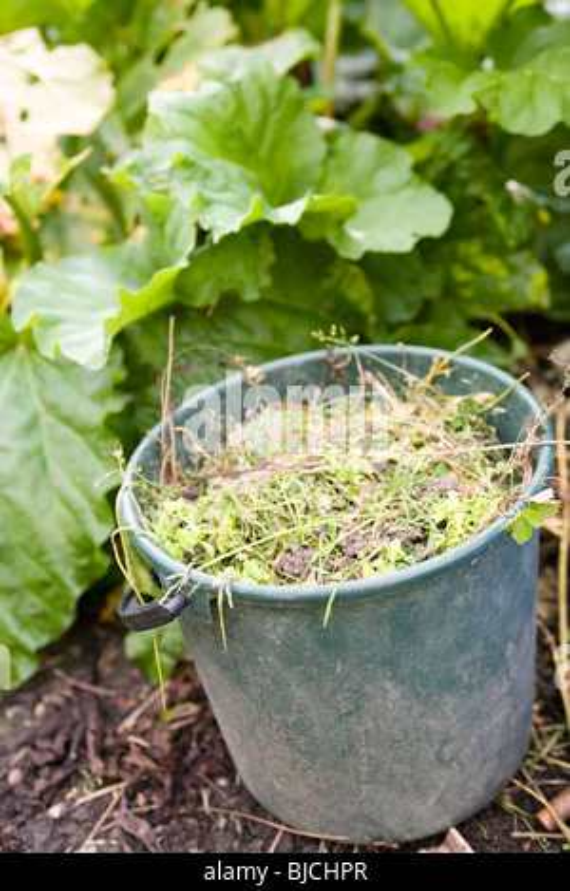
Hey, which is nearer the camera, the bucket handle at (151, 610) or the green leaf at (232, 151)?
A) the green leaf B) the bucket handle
B

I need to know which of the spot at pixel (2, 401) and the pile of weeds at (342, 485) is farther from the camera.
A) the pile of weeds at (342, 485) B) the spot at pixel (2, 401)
B

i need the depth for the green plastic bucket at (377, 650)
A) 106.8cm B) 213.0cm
A

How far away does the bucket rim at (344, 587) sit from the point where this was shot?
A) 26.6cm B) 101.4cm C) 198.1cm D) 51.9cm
B

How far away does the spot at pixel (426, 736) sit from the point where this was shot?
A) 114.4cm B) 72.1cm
A

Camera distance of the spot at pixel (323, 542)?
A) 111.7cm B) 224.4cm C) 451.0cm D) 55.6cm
A

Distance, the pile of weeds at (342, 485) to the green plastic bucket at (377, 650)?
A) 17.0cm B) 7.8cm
A

